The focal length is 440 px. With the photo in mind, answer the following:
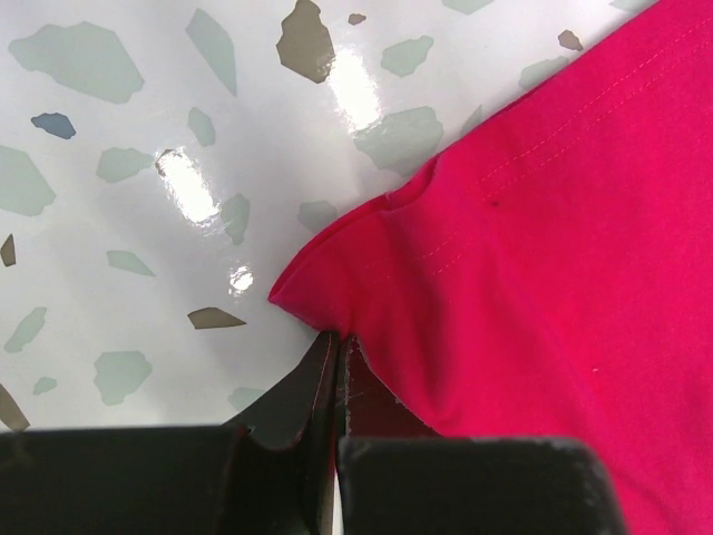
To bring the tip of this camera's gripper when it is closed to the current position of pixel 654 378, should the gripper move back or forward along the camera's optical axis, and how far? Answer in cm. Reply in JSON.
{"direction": "forward", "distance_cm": 2.0}

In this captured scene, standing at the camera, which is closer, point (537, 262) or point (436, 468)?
point (436, 468)

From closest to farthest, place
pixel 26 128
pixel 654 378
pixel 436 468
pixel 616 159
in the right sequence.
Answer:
1. pixel 436 468
2. pixel 26 128
3. pixel 616 159
4. pixel 654 378

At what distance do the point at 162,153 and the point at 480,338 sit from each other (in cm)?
12.1

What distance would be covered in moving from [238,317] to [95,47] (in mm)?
90

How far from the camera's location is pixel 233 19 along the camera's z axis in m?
0.125

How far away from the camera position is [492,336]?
0.508 feet

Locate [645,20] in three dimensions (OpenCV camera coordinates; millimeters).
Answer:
(90, -80, 137)

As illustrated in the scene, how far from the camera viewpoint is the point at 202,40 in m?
0.126

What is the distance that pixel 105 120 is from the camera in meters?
0.128

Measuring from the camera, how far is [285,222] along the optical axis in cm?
14.1

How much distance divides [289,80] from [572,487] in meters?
0.129

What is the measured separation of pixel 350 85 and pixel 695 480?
20.9 centimetres

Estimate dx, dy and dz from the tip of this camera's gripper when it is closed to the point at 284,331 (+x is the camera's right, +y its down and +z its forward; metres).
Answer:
(-0.019, -0.004, 0.001)

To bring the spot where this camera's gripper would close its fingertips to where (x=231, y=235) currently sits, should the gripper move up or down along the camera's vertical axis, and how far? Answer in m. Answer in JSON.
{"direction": "up", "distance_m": 0.036}

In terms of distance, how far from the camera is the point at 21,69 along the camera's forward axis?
0.123 meters

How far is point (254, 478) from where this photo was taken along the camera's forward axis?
0.043 metres

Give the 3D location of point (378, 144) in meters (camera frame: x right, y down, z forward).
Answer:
(0.005, -0.040, 0.138)

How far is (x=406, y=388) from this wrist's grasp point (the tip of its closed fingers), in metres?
0.030

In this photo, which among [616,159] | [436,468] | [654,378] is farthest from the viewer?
[654,378]

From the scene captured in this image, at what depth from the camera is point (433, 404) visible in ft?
0.513

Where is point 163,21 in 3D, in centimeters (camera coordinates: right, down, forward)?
(-5.8, -7.2, 12.4)

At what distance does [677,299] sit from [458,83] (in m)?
0.115

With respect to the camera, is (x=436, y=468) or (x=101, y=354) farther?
(x=101, y=354)

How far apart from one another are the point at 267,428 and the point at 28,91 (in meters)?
0.124

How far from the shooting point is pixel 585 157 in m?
0.145
